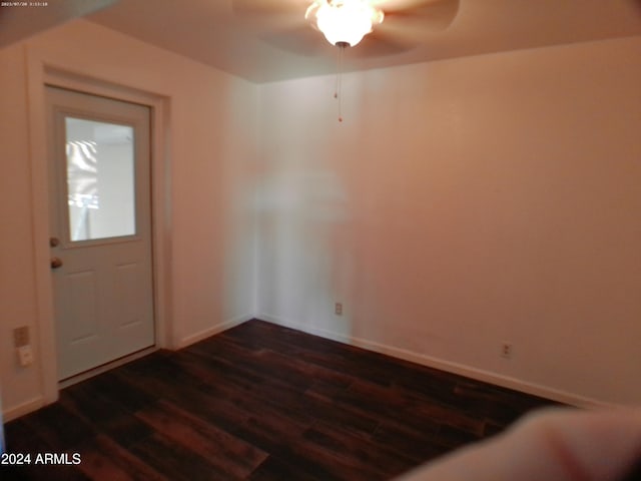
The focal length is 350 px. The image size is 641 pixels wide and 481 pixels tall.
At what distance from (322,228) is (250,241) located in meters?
0.85

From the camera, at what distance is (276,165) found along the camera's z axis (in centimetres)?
353

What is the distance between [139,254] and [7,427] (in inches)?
51.7

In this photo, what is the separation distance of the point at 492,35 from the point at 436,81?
1.73 ft

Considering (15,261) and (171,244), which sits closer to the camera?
(15,261)

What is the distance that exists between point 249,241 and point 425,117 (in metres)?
2.05

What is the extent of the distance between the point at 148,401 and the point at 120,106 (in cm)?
206

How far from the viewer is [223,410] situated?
7.38 feet

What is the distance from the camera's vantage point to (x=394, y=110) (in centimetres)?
287

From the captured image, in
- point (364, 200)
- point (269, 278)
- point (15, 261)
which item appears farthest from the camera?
point (269, 278)

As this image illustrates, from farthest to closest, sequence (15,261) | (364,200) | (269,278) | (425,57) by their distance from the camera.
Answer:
1. (269,278)
2. (364,200)
3. (425,57)
4. (15,261)

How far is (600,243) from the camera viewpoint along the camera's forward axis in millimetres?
2277

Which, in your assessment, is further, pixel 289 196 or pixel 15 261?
pixel 289 196

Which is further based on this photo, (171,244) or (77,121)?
(171,244)

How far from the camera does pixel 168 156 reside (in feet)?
9.31

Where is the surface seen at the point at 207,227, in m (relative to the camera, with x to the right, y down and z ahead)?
(-1.02, -0.11, 3.22)

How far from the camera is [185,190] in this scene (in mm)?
2977

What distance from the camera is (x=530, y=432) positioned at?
375 mm

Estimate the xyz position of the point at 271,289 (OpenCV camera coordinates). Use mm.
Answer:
(-509, 509, 3721)

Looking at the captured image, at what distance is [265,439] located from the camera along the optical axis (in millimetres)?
2002

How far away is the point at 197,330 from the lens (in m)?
3.24

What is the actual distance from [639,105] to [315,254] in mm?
2502

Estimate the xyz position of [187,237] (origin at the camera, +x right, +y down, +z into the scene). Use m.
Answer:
(-1.14, -0.02, 3.05)
